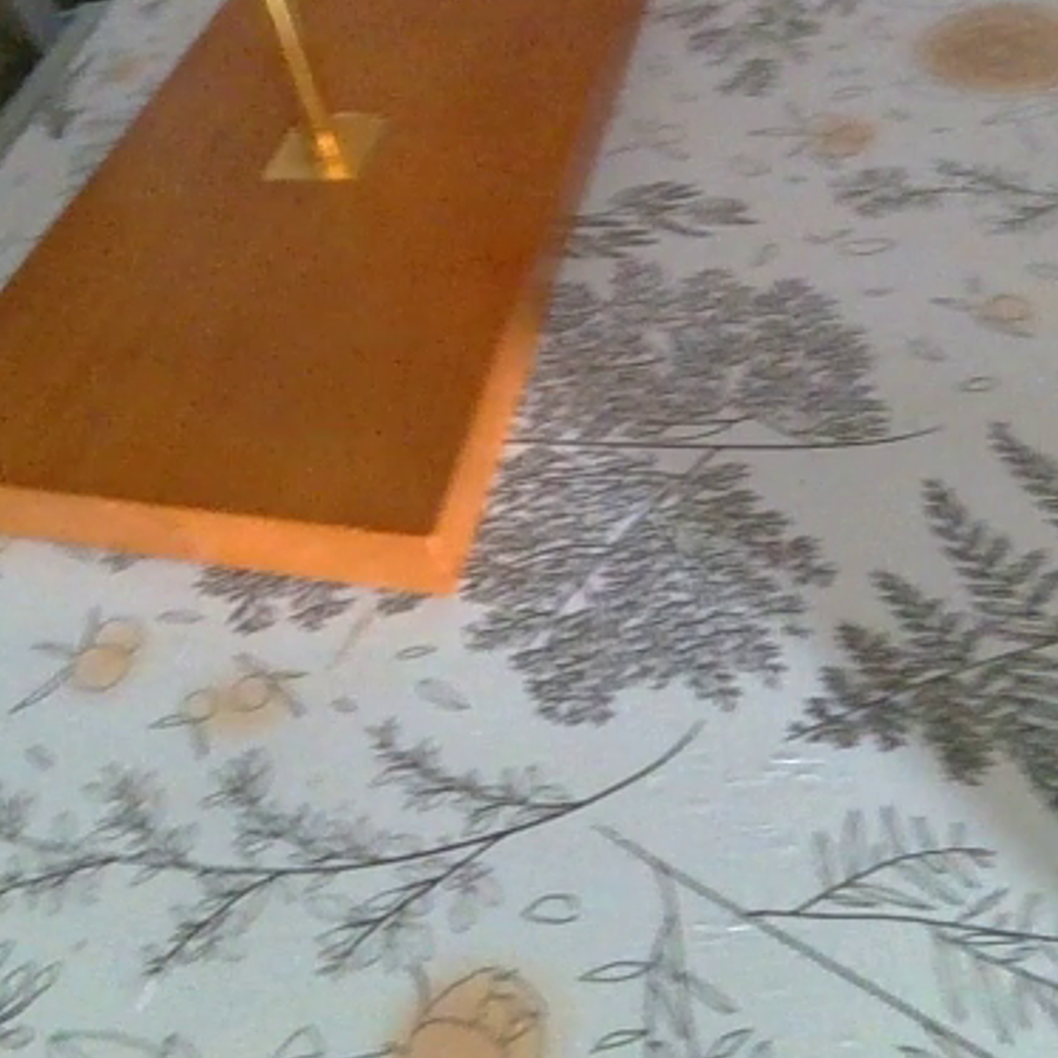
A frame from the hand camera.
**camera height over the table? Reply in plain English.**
The lens's height over the table is 160 millimeters.

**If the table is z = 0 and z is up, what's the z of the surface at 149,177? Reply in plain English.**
Relative to the table, the height of the surface at 149,177 is 18 millimeters.

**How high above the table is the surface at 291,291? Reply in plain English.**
Relative to the table, the height of the surface at 291,291 is 17 millimeters.

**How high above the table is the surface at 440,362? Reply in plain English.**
Measured up from the table, the surface at 440,362 is at 17 millimeters.

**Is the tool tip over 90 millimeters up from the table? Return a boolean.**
false

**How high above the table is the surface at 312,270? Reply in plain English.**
Relative to the table, the height of the surface at 312,270 is 17 millimeters.

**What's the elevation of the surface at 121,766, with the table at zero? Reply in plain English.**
The surface at 121,766 is 0 millimeters above the table.

